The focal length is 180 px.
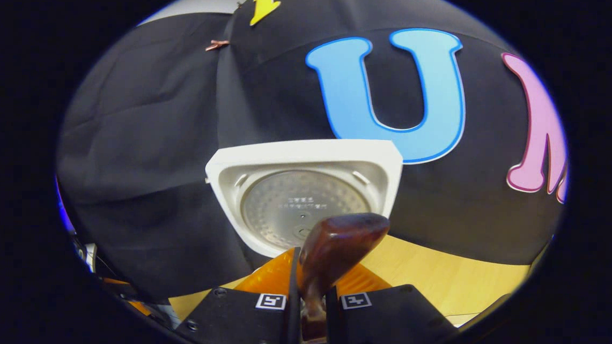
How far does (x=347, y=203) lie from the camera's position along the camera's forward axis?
185mm

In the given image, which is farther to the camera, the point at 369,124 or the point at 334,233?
the point at 369,124

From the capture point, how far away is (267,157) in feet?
0.48

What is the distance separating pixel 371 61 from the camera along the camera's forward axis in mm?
219

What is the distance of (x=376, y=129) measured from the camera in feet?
0.95

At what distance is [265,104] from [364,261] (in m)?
0.56

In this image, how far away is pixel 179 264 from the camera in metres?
0.35

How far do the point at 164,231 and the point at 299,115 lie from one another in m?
0.51

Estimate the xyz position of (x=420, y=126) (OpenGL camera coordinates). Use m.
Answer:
(0.190, 0.086, -0.232)

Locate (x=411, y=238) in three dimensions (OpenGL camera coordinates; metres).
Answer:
(0.318, -0.228, -0.415)

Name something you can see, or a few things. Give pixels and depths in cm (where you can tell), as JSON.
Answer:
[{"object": "counter", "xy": [444, 277]}, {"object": "open lid", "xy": [305, 191], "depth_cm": 18.2}, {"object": "wooden spoon", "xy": [337, 249], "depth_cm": 6.3}]

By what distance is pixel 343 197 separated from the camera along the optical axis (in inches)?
7.14

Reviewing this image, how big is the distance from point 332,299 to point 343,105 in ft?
1.08

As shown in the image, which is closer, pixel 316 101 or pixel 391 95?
pixel 391 95

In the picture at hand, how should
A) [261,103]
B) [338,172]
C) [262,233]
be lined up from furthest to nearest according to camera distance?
[261,103], [262,233], [338,172]

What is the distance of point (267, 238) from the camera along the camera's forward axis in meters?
0.23

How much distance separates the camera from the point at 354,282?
0.266 ft

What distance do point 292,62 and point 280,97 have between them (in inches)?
3.83
